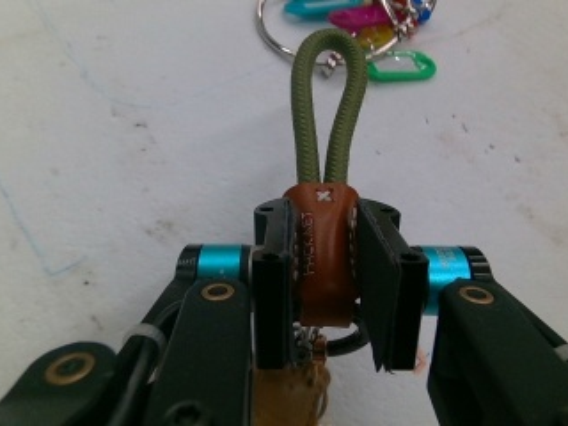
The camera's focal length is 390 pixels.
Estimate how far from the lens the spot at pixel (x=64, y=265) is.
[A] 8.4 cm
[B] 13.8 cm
B
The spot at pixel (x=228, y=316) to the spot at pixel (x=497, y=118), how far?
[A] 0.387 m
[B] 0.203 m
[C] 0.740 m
B
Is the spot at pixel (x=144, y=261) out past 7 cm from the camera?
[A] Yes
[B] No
A
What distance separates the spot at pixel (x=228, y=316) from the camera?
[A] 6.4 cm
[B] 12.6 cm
A
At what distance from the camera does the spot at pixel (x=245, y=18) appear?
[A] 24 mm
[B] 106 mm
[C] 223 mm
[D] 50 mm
C
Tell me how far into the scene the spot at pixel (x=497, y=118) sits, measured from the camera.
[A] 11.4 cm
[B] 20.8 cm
B
